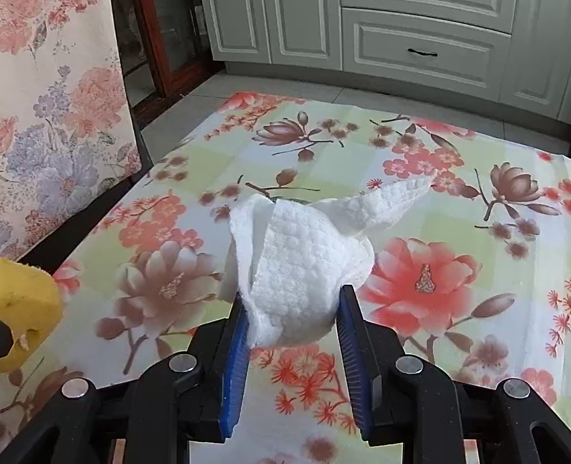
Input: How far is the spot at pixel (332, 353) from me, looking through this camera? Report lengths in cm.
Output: 18.7
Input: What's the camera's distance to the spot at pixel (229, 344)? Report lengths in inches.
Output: 3.5
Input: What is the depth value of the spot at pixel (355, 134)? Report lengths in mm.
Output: 317
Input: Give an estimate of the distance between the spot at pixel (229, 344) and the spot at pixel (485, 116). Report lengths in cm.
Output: 164.5
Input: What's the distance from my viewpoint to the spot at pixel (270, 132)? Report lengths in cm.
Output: 33.6
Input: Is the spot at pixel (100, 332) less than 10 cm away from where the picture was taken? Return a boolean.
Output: False
